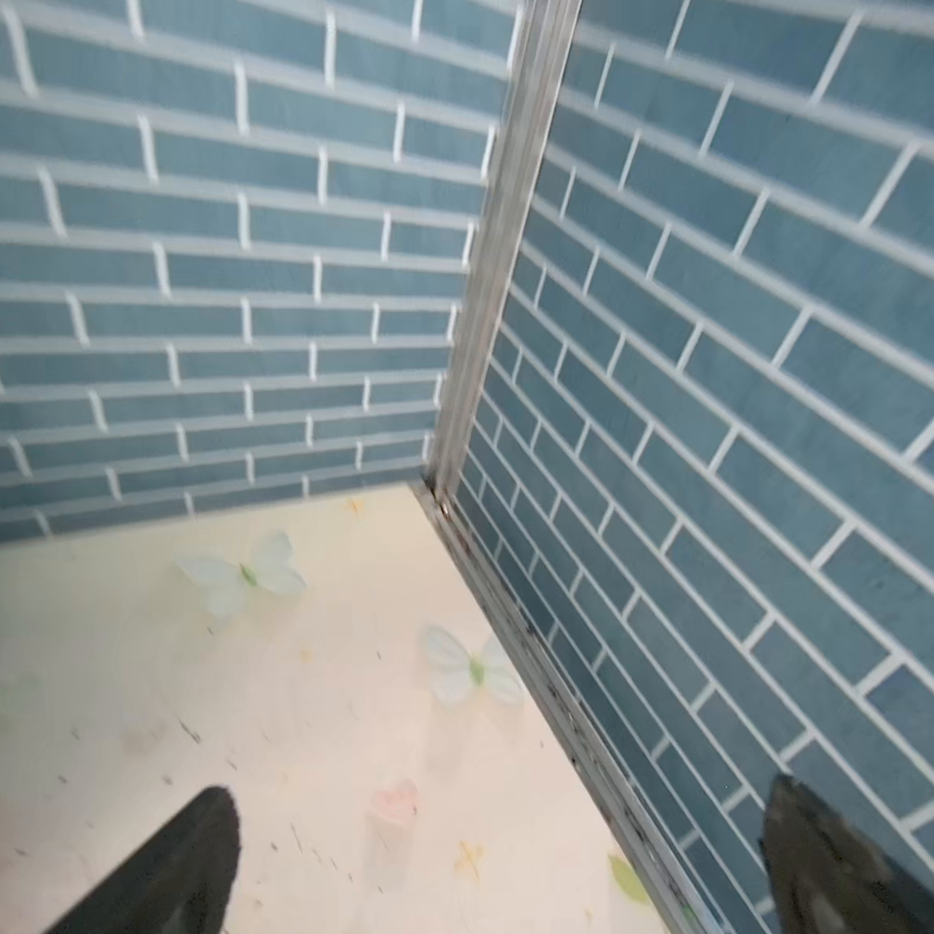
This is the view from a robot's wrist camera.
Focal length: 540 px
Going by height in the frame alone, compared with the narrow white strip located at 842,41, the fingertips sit lower.
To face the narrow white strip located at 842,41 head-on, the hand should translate 20 cm right and 17 cm up.
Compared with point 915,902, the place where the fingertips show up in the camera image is higher.
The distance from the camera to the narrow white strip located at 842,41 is 30 cm.
